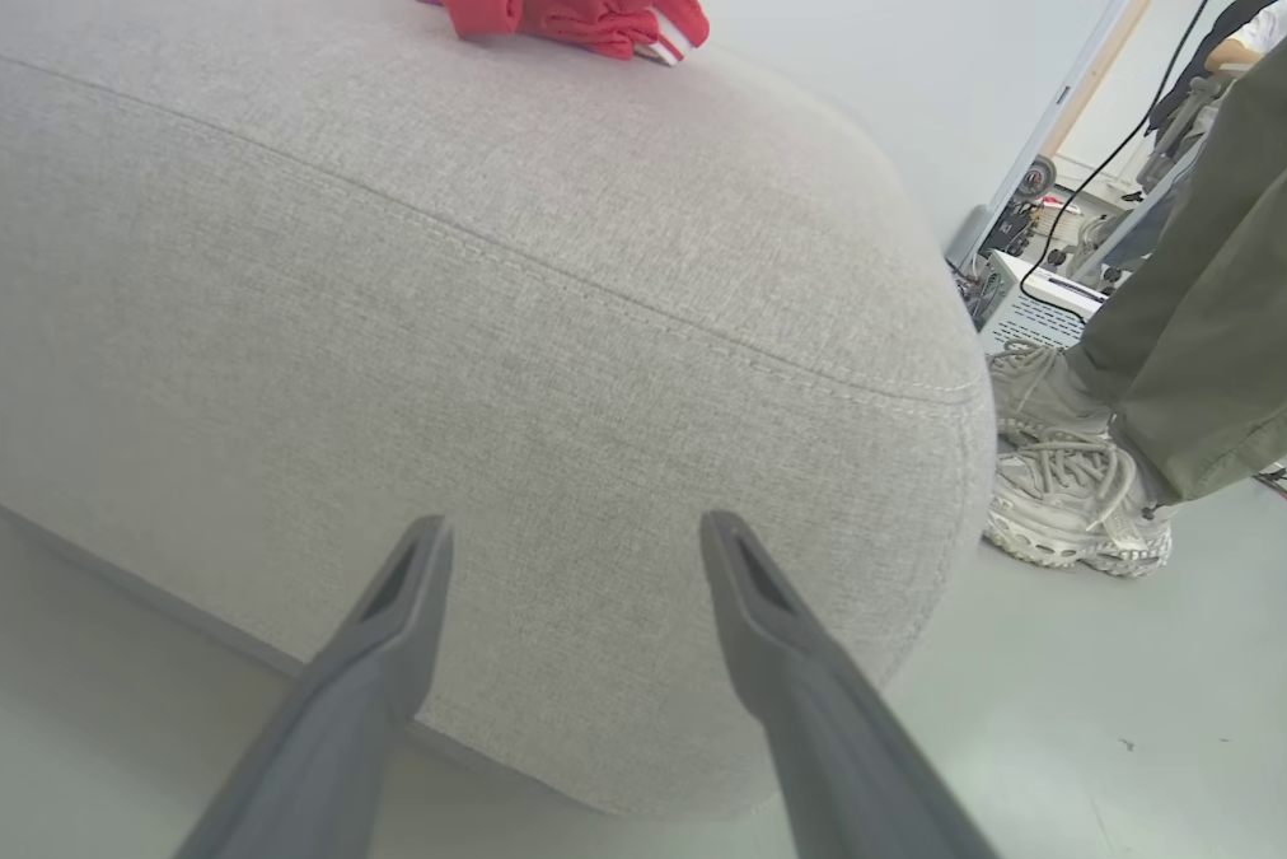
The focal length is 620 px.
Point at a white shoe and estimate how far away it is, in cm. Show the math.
Position in the image: (1076, 513)
Edges: (1074, 563), (1096, 438)
Span in pixels = √((1096 − 1074)² + (563 − 438)²) = 127 px
True span ≈ 13.7 cm
Distance = focal length × true span ÷ span in pixels = 620 × 13.7 ÷ 127 = 66.9 cm
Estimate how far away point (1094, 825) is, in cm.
44.7
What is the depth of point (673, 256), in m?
0.190
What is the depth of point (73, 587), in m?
0.384
